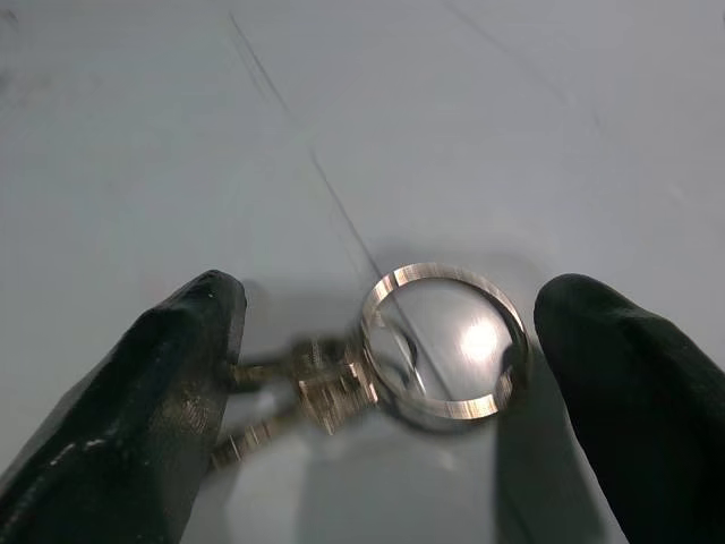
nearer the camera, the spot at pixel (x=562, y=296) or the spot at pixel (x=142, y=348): spot at pixel (x=142, y=348)
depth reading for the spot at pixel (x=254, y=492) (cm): 9
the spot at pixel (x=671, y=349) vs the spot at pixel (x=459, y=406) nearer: spot at pixel (x=671, y=349)
